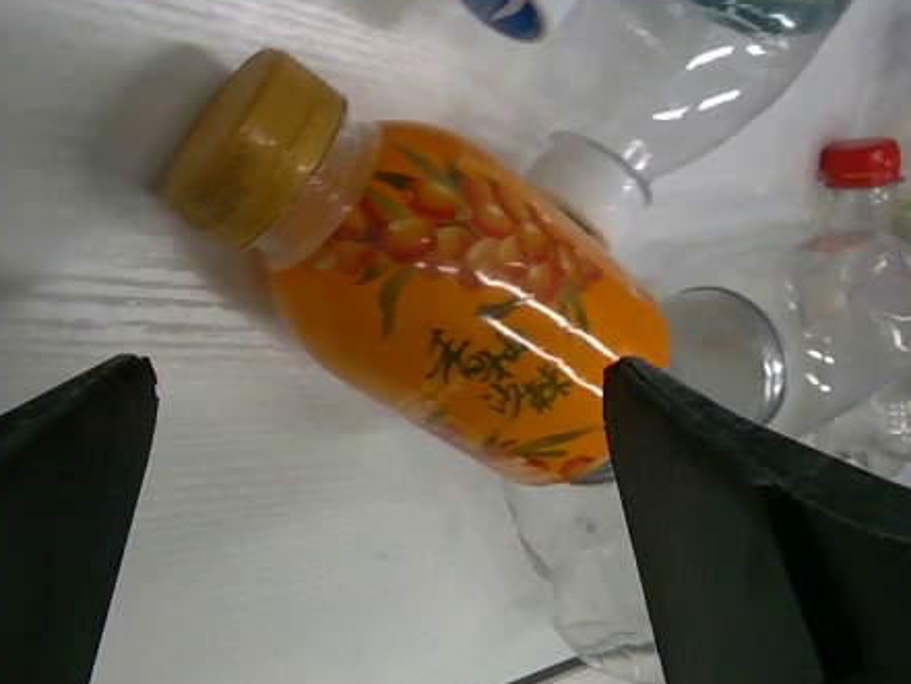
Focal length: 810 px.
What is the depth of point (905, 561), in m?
0.061
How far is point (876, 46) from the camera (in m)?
0.374
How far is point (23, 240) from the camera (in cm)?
16.7
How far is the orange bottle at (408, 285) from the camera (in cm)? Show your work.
Real span ~ 5.8 cm
Opposite edges: (350, 384), (487, 153)
Apparent span = sqrt((487 - 350)**2 + (384 - 153)**2) = 269 px
Distance from the camera = focal length * real span / apparent span = 810 * 5.8 / 269 = 17.5 cm
